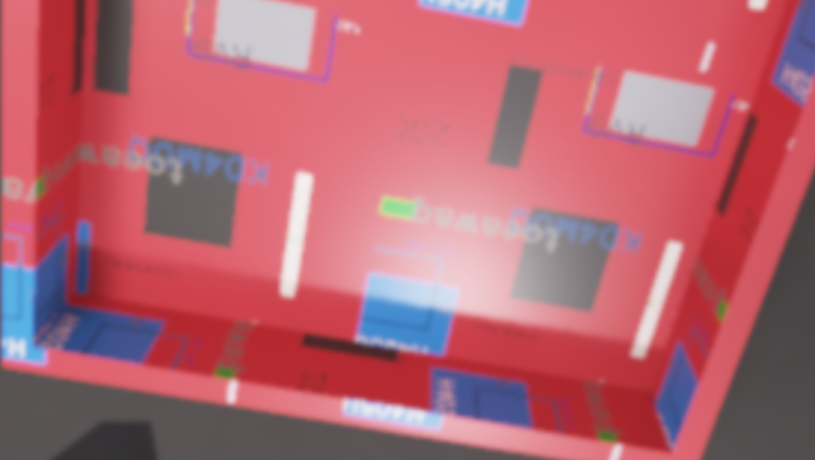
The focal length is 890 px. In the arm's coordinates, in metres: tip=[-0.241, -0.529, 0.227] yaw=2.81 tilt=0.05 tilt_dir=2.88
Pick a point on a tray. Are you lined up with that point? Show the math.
Tray: at (422, 34)
Going straight down, the gripper lands at: (461, 63)
Gap right in the image ≈ -0.009 m
Gap up in the image ≈ 0.008 m
Image right, in the arm's axes = (cos(yaw), sin(yaw)) = (cos(2.81), sin(2.81)) = (-0.946, 0.326)
Image up, in the arm's axes = (-sin(yaw), cos(yaw)) = (-0.326, -0.946)
Move = gap right · image right + gap up · image up = -0.009 · (-0.946, 0.326) + 0.008 · (-0.326, -0.946) = (0.006, -0.011) m
Target = tip + move = (-0.241, -0.529) + (0.006, -0.011) = (-0.235, -0.540) m
Length of the move = √(0.006² + (-0.011)²) = 0.013 m
Lined up (within 0.02 m)? 0.013 < 0.02, so yes
